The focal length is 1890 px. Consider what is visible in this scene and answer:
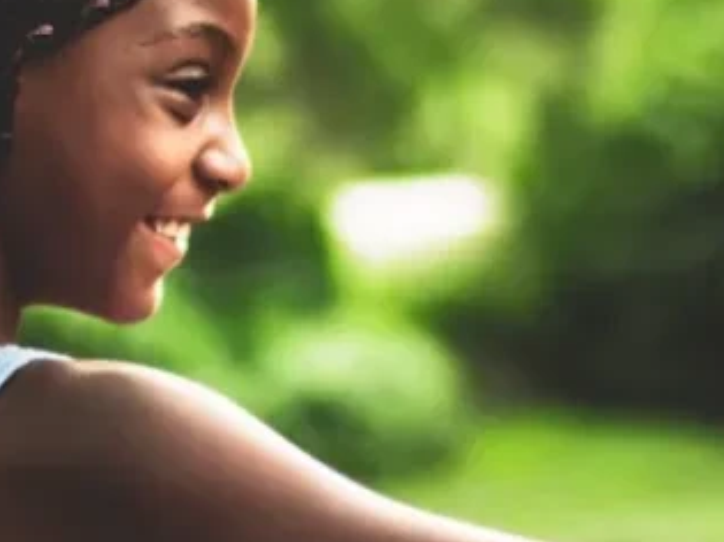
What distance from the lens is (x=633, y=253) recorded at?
40.6 feet

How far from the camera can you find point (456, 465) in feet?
37.2

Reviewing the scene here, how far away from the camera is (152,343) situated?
33.3 feet

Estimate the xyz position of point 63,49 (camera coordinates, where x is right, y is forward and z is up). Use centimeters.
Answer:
(-19, 121, 14)

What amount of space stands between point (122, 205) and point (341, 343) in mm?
10164

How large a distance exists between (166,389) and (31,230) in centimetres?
26

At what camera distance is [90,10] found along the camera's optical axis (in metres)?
1.20

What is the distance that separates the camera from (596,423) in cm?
1243

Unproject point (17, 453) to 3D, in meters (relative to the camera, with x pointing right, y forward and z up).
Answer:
(-0.19, 1.06, -0.10)

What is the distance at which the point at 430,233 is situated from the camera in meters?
14.7

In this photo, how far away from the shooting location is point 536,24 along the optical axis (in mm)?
6311

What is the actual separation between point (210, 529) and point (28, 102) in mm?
340

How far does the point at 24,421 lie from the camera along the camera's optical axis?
3.47 ft

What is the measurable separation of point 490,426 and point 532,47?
681 cm

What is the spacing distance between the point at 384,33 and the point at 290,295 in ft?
19.5

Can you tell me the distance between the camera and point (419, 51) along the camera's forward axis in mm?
6193

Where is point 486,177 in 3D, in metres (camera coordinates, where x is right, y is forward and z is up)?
(0.92, 14.21, 0.69)

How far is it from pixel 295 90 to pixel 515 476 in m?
5.17
